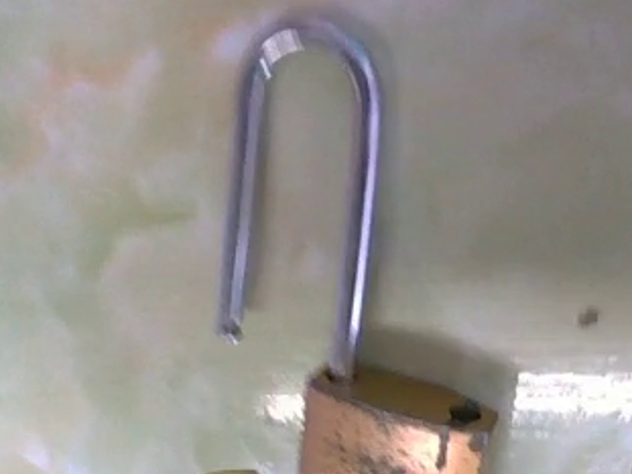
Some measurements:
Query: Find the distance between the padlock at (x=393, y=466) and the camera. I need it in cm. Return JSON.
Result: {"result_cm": 12.0}
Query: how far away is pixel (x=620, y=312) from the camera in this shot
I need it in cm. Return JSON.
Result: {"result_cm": 11.0}
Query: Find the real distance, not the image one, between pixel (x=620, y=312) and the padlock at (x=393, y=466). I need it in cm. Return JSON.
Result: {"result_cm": 4.1}
